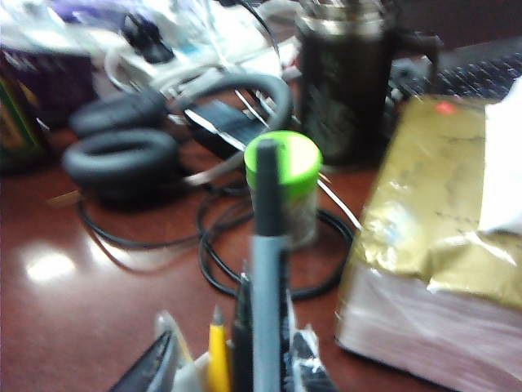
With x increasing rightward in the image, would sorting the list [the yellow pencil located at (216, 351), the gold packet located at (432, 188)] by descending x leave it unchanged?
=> no
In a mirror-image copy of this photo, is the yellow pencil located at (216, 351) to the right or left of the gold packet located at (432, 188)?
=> right
